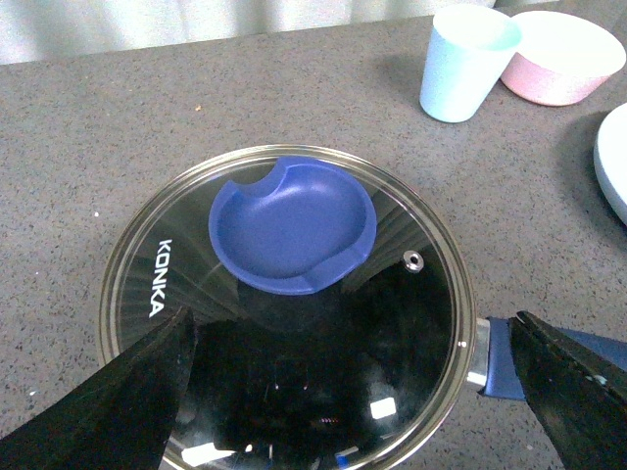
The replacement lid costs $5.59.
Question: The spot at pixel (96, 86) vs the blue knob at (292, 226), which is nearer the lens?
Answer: the blue knob at (292, 226)

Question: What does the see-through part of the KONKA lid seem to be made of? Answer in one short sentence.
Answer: It seems to be made of glass.

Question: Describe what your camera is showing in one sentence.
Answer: A round, dark glass lid with a metal rim and a blue handle sits on a grey speckled surface, with a pale blue cup, a pink and white bowl-like item and part of a white dish nearby, and dark gripper fingers at the lower edges.

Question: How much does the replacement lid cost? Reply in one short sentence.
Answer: The replacement lid costs $5.59.

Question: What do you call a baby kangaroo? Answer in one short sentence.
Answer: A baby kangaroo is called a joey.

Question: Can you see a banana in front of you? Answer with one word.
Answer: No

